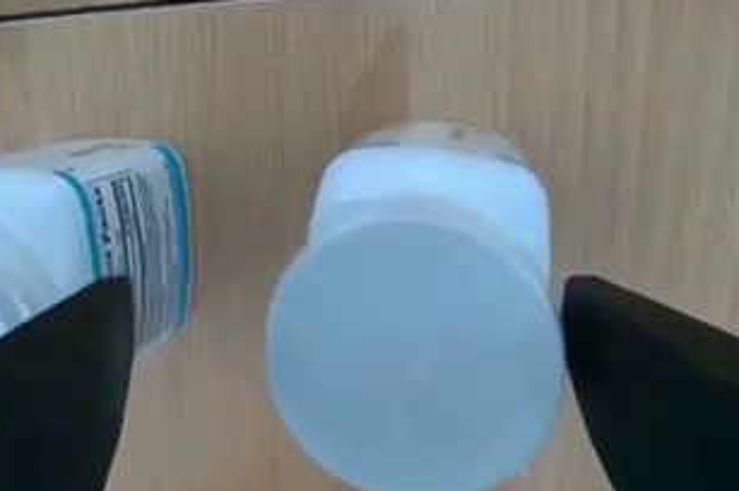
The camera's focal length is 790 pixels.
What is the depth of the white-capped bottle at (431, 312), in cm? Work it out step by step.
Physical size ~ 3.7 cm
Edge pixels: (266, 330), (554, 300)
Size in the image = sqrt((554 - 266)**2 + (330 - 300)**2) = 290 px
Depth = focal length * physical size / size in the image = 790 * 3.7 / 290 = 10.1 cm
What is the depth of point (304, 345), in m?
0.10
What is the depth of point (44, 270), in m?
0.13
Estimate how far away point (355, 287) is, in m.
0.10
